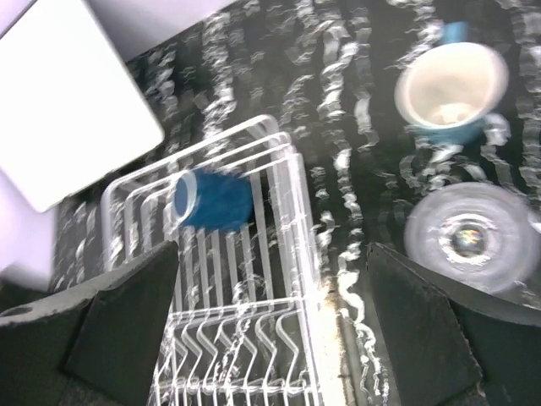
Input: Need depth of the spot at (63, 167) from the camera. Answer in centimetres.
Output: It's roughly 69.3 cm from the lens.
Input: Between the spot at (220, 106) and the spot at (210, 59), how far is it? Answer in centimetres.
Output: I'd say 10.3 cm.
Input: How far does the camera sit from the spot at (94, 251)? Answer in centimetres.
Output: 70.0 cm.
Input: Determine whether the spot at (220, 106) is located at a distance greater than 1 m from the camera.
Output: no
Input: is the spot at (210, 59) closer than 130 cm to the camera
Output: yes
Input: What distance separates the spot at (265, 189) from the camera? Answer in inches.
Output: Roughly 19.9 in.
